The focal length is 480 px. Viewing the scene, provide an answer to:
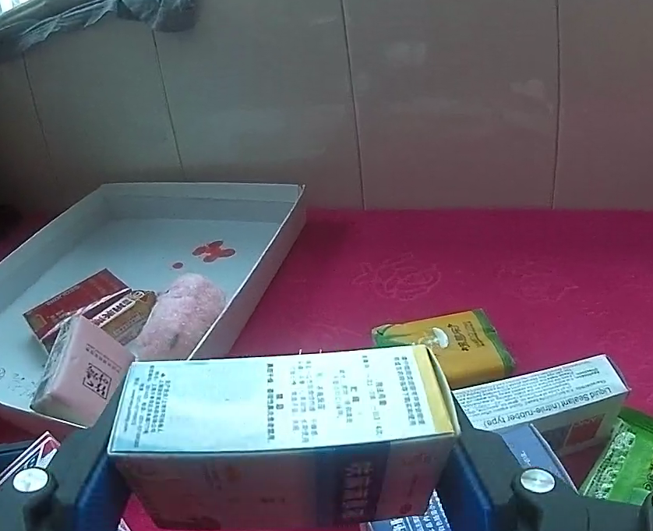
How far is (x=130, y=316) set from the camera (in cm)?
33.2

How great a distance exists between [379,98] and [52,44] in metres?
0.38

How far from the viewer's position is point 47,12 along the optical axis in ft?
1.45

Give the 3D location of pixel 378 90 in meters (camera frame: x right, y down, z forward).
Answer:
(0.051, -0.163, 0.429)

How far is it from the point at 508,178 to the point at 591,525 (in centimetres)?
42.4

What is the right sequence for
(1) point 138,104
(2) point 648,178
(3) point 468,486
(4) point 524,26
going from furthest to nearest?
(1) point 138,104 > (2) point 648,178 > (4) point 524,26 > (3) point 468,486

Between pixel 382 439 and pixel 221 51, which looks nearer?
pixel 382 439

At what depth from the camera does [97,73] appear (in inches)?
18.31

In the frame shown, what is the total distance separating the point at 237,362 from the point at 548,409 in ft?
0.54

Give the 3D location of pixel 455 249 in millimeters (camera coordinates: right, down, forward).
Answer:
(113, -14, 410)

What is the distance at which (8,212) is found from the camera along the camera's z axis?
523mm

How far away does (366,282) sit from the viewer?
0.38 metres

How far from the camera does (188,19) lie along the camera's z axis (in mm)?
407

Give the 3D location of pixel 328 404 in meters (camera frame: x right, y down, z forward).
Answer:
(0.001, 0.027, 0.091)

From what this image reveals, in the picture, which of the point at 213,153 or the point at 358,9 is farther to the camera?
the point at 213,153

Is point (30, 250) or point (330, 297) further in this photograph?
point (30, 250)

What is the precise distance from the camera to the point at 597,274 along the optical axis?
351 mm

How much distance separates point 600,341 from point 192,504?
293mm

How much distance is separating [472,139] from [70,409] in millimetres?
402

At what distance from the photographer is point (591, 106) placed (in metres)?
0.39

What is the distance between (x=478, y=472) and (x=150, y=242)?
441 millimetres

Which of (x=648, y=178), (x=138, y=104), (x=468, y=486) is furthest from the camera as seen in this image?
(x=138, y=104)

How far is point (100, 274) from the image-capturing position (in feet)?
1.24
